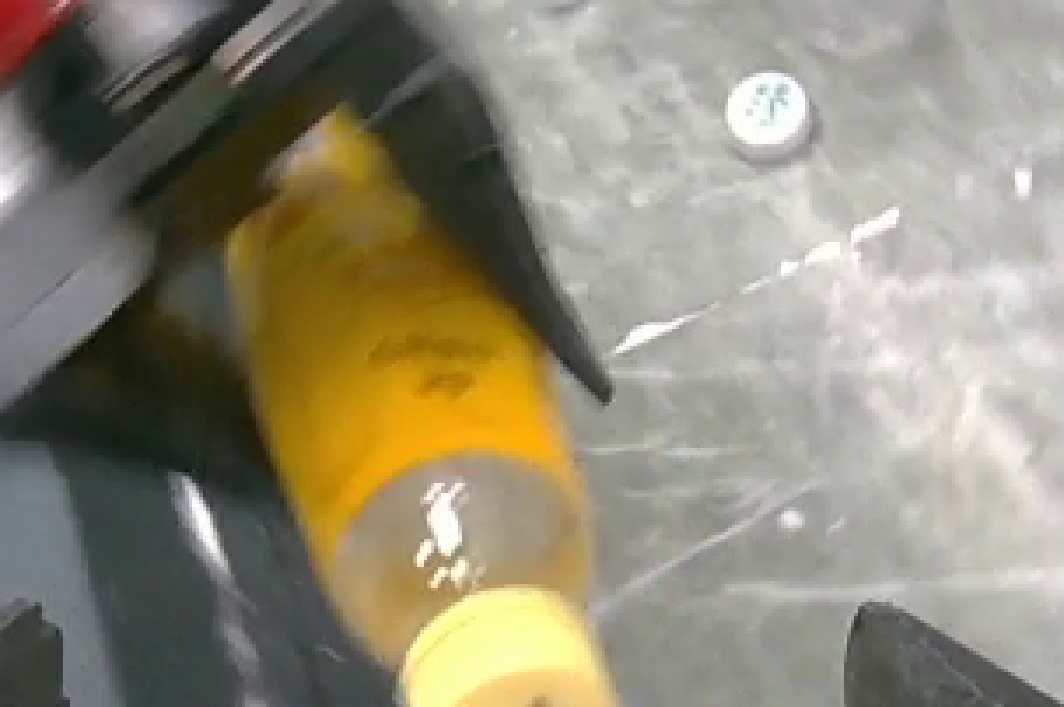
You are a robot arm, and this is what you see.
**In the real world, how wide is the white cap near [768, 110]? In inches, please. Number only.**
1.2

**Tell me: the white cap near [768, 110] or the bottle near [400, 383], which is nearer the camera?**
bottle

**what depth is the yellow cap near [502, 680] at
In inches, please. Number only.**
7.8

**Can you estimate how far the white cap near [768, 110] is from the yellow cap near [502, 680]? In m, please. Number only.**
0.350

